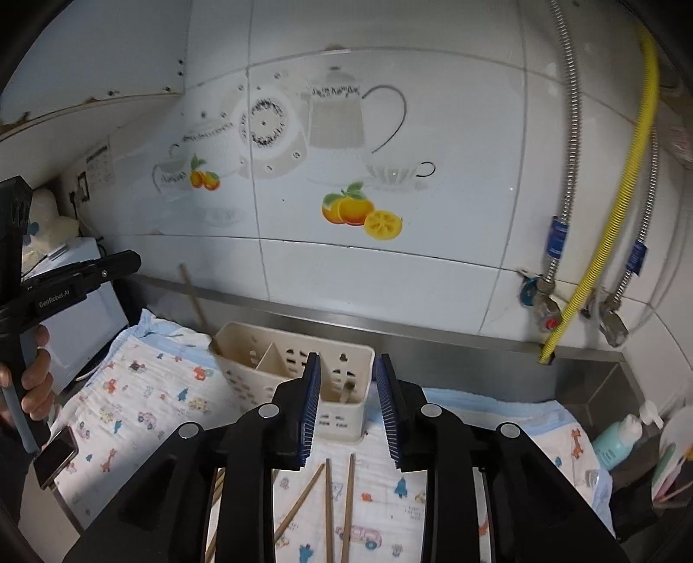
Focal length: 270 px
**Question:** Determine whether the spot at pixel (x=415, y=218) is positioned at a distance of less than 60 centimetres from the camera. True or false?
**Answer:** True

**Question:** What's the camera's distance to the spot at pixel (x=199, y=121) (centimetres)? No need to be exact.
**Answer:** 28

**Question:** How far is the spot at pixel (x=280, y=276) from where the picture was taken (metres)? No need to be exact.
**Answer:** 0.40

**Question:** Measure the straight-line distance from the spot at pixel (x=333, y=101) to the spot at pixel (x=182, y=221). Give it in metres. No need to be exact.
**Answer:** 0.32

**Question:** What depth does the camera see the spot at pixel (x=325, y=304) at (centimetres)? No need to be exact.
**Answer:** 40

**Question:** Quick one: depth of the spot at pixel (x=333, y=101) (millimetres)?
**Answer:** 242

